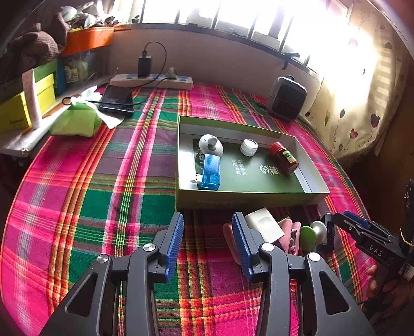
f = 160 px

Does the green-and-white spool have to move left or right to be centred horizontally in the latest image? left
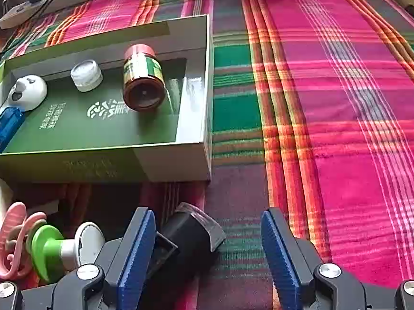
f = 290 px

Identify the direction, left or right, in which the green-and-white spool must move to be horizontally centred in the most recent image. right
